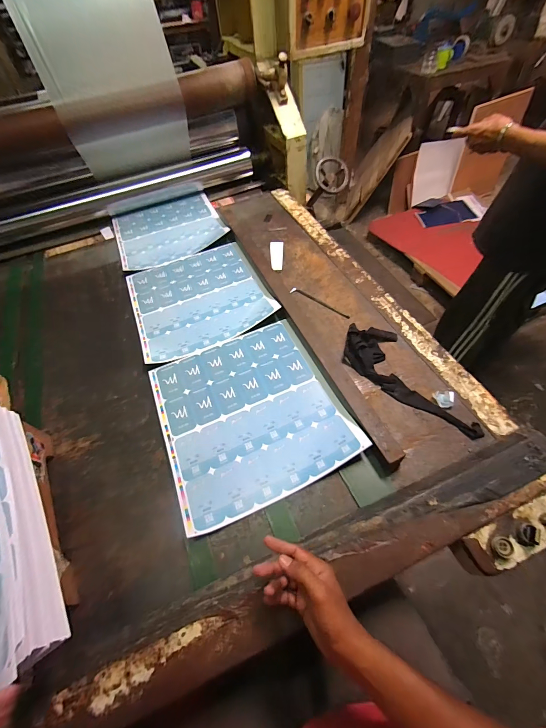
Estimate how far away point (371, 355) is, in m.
0.664
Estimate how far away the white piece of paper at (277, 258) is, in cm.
97.3
